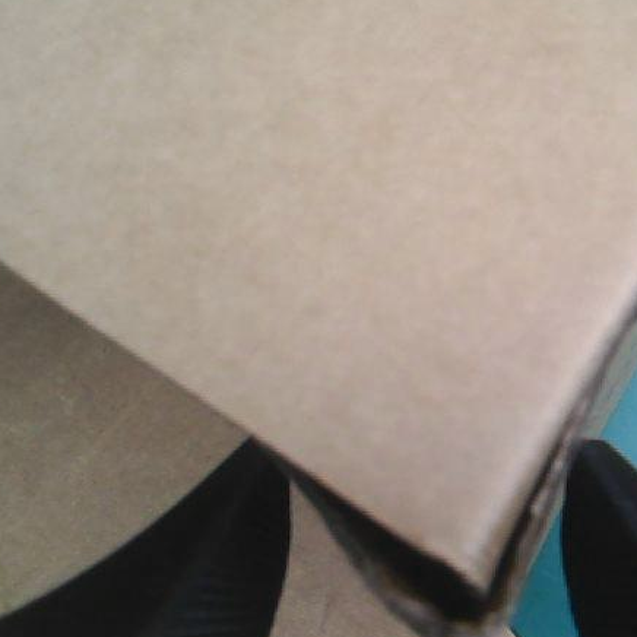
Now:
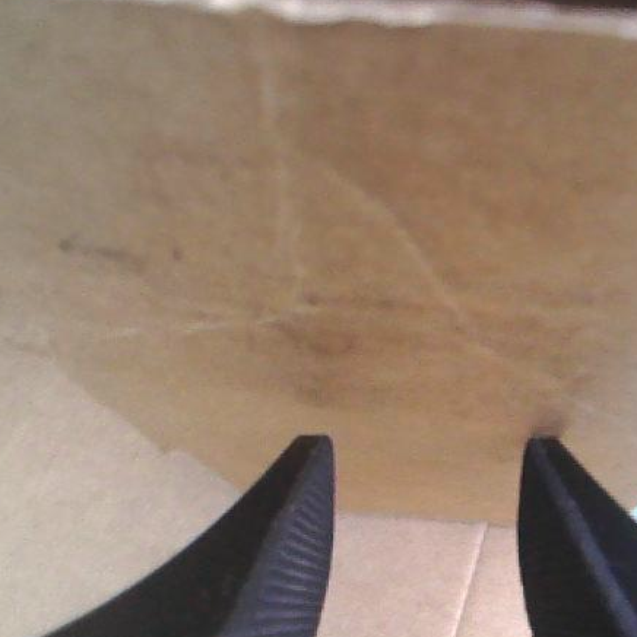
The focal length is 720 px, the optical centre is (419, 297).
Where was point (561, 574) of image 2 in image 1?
on the gripper
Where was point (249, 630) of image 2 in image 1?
on the gripper
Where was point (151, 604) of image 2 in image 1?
on the gripper
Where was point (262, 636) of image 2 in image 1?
on the gripper
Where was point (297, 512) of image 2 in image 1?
on the gripper
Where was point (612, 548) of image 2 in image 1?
on the gripper
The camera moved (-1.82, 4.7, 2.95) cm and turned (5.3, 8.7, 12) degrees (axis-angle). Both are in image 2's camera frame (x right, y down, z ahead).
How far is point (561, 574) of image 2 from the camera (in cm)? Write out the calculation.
Match in image 1: it moves with the camera, so can't triangulate
Depth ≈ 9.3 cm
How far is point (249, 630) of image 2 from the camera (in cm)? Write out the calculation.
Match in image 1: it moves with the camera, so can't triangulate
Depth ≈ 6.9 cm
